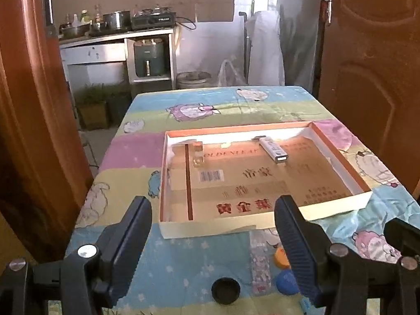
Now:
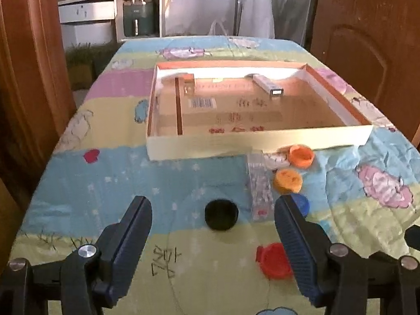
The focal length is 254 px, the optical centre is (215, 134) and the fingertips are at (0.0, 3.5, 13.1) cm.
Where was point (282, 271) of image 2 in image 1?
out of view
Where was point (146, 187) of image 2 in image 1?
[161, 266]
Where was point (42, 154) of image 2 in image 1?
[65, 228]
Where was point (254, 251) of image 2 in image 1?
out of view
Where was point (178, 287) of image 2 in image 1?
out of view
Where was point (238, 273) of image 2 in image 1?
out of view
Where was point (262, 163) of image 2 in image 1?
[264, 243]
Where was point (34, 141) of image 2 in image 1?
[56, 216]
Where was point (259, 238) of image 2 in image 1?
[258, 310]
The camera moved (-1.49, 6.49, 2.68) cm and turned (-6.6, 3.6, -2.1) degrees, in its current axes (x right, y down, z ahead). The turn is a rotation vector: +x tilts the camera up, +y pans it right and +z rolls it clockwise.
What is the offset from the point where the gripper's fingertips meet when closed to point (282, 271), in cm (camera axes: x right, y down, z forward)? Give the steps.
Same point in image 1: out of view, so can't triangulate
Depth ≈ 17.4 cm
Right of the camera ≈ 5.3 cm
Down from the camera ≈ 10.8 cm
From the fingertips = (right, down, depth) - fingertips = (5.3, 10.8, 17.4) - (0.0, 3.5, 13.1) = (5.3, 7.3, 4.3) cm
Would closing now pinch that exact spot? no
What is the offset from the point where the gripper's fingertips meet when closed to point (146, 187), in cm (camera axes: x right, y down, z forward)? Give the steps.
Same point in image 1: (161, 266)
Lens distortion: too large to triangulate
Depth ≈ 24.7 cm
Right of the camera ≈ -7.0 cm
Down from the camera ≈ 5.4 cm
From the fingertips = (right, down, depth) - fingertips = (-7.0, 5.4, 24.7) - (0.0, 3.5, 13.1) = (-7.0, 1.9, 11.6) cm
Would closing now pinch that exact spot? no
